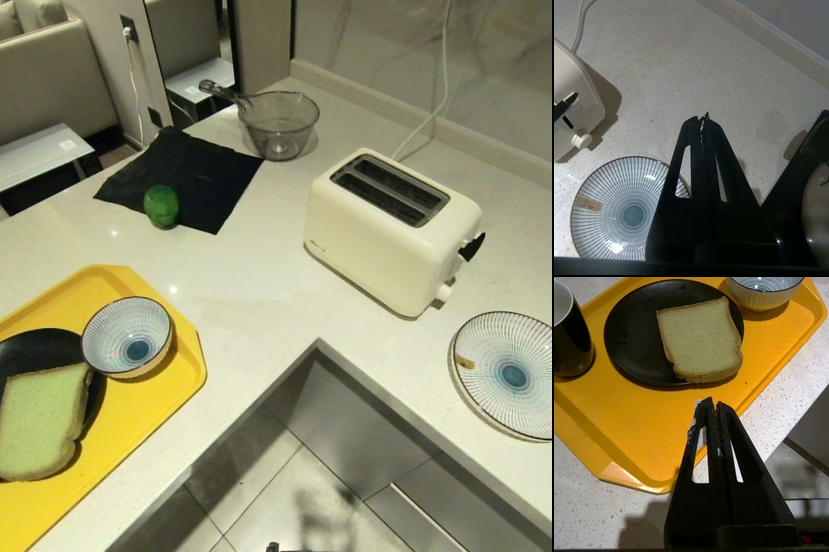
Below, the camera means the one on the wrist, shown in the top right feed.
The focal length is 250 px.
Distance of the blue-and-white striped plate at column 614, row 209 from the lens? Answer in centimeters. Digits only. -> 38.3
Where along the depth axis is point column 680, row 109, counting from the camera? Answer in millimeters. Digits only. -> 476
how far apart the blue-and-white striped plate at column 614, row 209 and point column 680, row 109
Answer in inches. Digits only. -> 8.5
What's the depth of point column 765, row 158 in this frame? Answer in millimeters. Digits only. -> 463
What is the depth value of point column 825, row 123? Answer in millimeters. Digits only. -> 361
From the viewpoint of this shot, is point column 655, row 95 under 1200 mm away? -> yes
